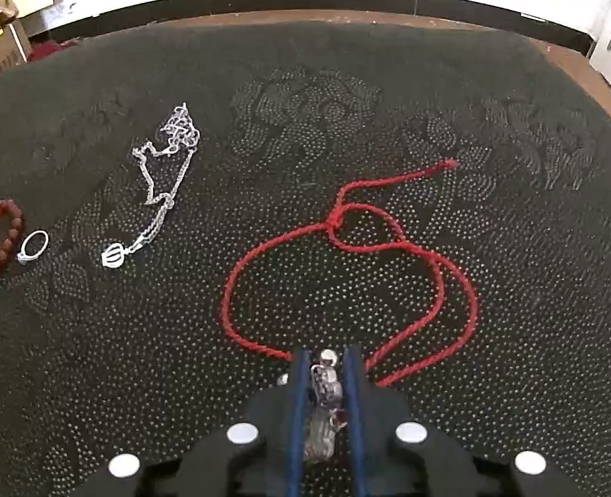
camera-nearest of the surface at (x=242, y=37) and the silver pendant near (x=323, y=407): The silver pendant near (x=323, y=407)
estimated depth of the surface at (x=486, y=272): 0.160 m
the surface at (x=234, y=324) or the surface at (x=555, y=7) farther away: The surface at (x=555, y=7)
closer: the surface at (x=424, y=10) or the surface at (x=75, y=261): The surface at (x=75, y=261)
3D dist the silver pendant near (x=323, y=407) to the surface at (x=234, y=324): 0.055 m
